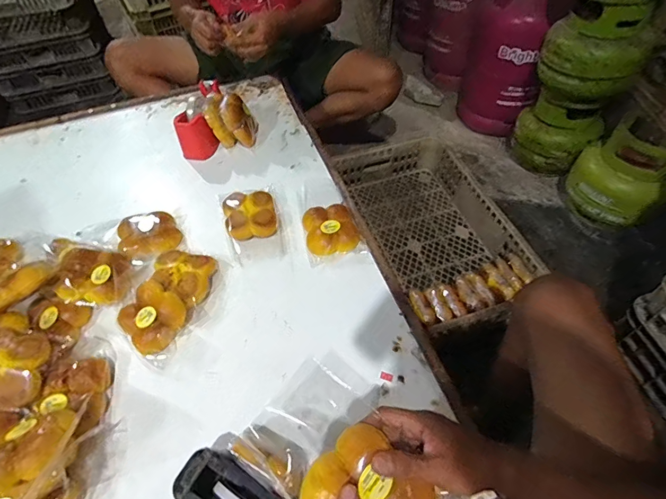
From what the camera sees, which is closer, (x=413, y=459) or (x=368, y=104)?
(x=413, y=459)

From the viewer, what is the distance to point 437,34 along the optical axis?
1.465m

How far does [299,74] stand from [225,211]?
2.008 ft

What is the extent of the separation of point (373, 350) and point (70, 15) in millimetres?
1588

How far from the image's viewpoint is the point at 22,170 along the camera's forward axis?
3.205ft

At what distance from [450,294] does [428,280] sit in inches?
5.62

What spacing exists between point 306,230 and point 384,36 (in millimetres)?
997

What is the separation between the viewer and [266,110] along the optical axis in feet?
3.575

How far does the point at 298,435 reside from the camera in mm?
621

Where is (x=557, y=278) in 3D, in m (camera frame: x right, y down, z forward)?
(0.302, 0.040, 0.532)

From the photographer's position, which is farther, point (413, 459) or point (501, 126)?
point (501, 126)

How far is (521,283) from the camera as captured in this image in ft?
3.089

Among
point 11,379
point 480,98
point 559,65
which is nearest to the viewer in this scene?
point 11,379

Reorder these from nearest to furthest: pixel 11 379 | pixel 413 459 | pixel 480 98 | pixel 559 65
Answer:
pixel 413 459 < pixel 11 379 < pixel 559 65 < pixel 480 98

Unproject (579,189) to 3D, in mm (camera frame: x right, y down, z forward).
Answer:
(707, -171, 1132)

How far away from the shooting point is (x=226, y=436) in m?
0.612

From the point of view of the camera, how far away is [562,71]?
104.3 cm

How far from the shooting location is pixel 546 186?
1.304m

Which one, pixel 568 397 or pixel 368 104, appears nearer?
pixel 568 397

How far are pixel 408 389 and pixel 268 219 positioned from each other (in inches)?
16.58

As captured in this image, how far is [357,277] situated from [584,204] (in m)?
0.791

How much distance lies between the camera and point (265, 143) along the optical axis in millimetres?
1013

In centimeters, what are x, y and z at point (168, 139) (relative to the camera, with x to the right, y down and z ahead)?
(-43.0, -28.8, 103.5)
